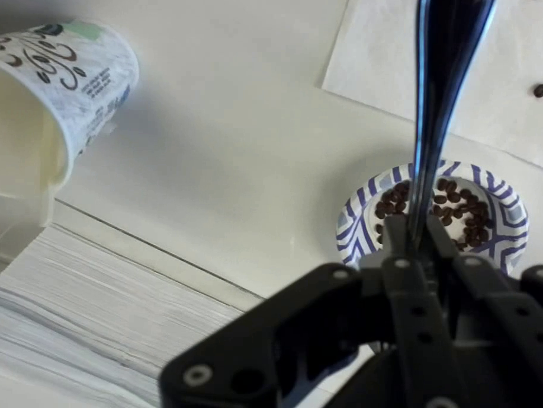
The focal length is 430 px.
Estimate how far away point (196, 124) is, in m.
0.341
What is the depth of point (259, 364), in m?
0.088
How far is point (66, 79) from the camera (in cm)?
23.5
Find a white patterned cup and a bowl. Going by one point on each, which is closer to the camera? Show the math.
White patterned cup: at (42, 79), depth: about 22.1 cm
Bowl: at (358, 238), depth: about 36.5 cm
Comparison: 22.1 < 36.5
Answer: white patterned cup
